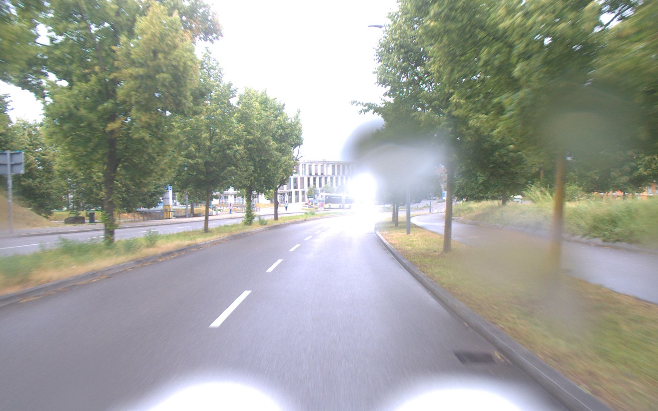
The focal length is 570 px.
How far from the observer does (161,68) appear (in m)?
14.4

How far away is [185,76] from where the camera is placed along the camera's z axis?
13.6m

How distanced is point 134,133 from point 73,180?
33.5 metres

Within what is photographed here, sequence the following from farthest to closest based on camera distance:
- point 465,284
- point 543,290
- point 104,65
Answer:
point 104,65 → point 465,284 → point 543,290

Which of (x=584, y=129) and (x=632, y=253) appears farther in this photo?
(x=632, y=253)

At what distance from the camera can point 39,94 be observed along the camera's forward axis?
16002mm

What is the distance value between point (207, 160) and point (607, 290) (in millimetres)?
19286

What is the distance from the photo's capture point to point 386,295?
380 inches

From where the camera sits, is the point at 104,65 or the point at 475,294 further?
the point at 104,65

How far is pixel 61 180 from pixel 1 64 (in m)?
42.8

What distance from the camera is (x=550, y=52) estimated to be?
6.53m

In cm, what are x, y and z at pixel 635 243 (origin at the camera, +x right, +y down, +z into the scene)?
(839, 99, 1558)

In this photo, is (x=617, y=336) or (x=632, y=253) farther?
(x=632, y=253)

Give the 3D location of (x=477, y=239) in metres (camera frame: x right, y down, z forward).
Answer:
(5.48, 1.19, 21.01)

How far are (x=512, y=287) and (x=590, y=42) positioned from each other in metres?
4.35

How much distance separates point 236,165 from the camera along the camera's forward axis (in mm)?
25902

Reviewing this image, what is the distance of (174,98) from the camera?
1433 centimetres

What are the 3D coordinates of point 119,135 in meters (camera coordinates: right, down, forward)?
(-5.48, -1.74, 14.97)

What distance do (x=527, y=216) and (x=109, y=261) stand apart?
59.8 ft

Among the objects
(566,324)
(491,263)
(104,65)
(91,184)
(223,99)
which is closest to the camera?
(566,324)

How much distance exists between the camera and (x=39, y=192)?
4806 centimetres

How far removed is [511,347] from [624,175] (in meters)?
37.9

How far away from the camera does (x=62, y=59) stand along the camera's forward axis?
15.7 meters
